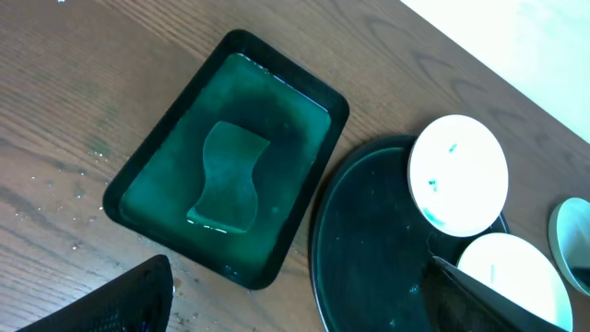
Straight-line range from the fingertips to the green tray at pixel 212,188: 27 cm.
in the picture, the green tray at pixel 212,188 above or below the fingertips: Above.
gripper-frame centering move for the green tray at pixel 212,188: 10 cm left, 10 cm down.
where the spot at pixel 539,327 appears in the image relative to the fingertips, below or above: Below.
